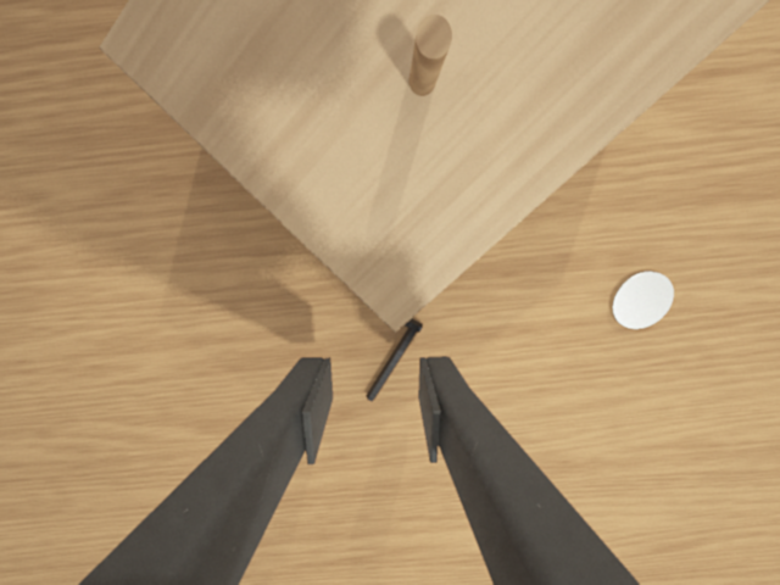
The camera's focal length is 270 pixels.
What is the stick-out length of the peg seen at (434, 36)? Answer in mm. about 15 mm
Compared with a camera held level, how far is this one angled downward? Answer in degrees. about 74 degrees
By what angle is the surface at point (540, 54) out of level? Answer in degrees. about 0 degrees
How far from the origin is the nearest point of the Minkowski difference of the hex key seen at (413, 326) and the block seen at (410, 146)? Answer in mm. about 4 mm
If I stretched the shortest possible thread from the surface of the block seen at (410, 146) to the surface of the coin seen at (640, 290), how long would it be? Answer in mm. about 64 mm
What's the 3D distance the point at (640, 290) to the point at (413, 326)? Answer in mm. about 98 mm
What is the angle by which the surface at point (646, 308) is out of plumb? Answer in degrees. about 90 degrees
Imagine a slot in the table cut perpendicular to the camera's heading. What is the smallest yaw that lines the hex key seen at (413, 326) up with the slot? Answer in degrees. about 61 degrees
